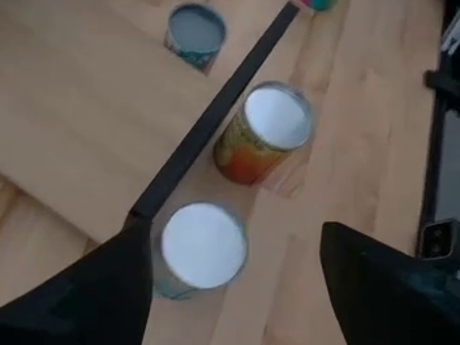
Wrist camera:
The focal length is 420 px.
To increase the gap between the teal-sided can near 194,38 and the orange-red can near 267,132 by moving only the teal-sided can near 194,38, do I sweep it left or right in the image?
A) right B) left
B
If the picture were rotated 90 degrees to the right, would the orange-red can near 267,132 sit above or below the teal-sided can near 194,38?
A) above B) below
B
